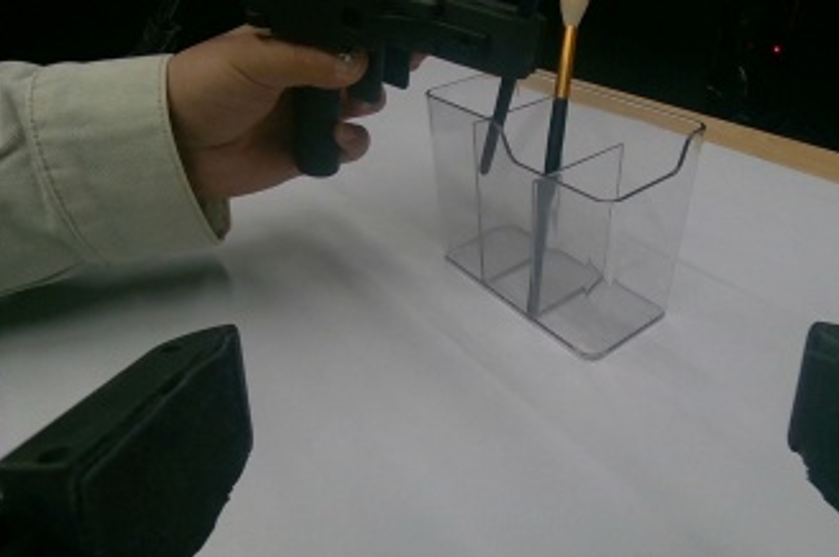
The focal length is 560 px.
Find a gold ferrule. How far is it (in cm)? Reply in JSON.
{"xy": [571, 29], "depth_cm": 27.3}
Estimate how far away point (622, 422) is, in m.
0.239
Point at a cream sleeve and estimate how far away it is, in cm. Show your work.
Position in the image: (60, 195)
Edge pixels: (54, 65), (79, 268)
Size in the image = sqrt((79 - 54)^2 + (268 - 65)^2) = 205 px
Actual size: about 10.2 cm
Depth = focal length * actual size / size in the image = 560 * 10.2 / 205 = 27.9 cm
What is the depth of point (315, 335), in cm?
29.6
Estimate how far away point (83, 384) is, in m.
0.276
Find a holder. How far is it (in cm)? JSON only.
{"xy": [564, 236], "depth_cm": 24.2}
